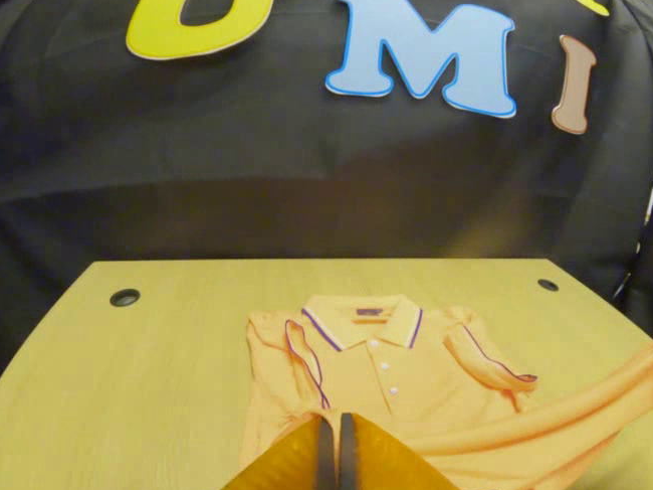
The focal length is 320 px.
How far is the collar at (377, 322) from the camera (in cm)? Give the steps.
True size ≈ 15.9 cm
Endpoints: (314, 323), (421, 322)
Size in the image = sqrt((421 - 314)^2 + (323 - 322)^2) = 107 px
Depth = focal length * true size / size in the image = 320 * 15.9 / 107 = 47.6 cm
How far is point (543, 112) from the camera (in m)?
0.532
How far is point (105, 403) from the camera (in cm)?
27.3
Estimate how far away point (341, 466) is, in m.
0.095
